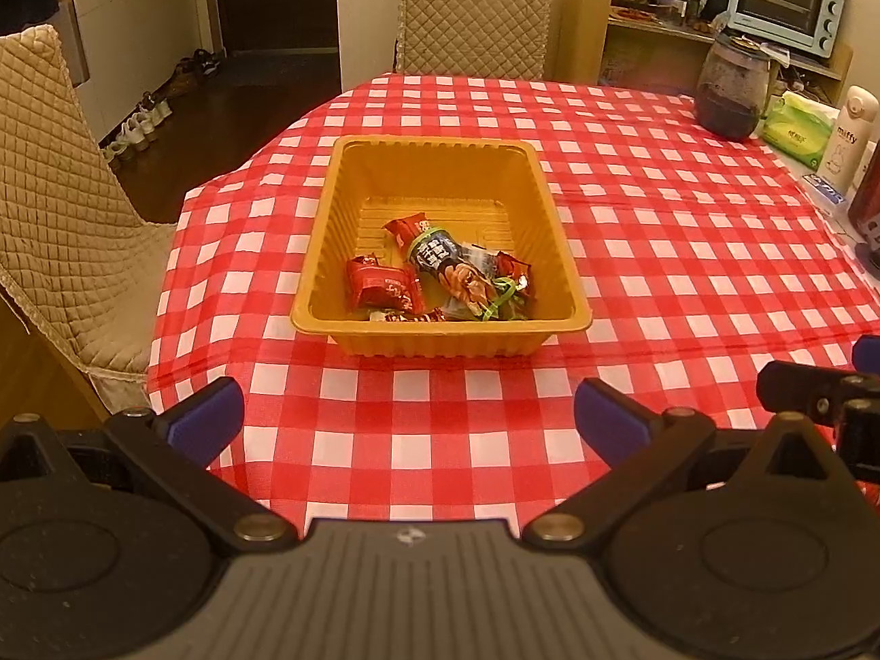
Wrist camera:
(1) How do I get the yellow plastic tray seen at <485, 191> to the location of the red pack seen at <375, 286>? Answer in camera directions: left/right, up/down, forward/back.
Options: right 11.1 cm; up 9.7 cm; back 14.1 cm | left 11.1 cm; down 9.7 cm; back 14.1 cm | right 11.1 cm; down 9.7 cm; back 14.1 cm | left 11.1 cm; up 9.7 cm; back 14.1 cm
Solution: left 11.1 cm; down 9.7 cm; back 14.1 cm
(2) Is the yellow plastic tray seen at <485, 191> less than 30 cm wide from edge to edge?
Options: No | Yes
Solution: Yes
